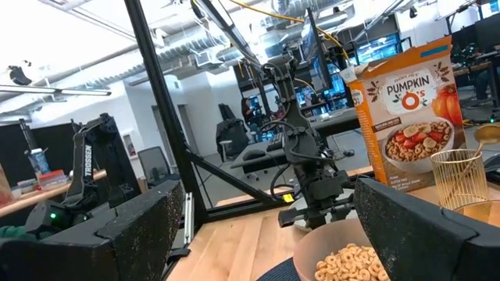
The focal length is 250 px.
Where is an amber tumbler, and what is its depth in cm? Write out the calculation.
Pixel: (457, 165)
Endpoints: (454, 150), (465, 205)
Span in pixels = √((465 − 454)² + (205 − 150)²) = 56 px
True span ≈ 10.9 cm
Distance = focal length × true span / span in pixels = 250 × 10.9 / 56 = 48.7 cm
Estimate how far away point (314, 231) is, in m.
0.405
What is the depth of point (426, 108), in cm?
58.0
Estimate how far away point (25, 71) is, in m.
4.272
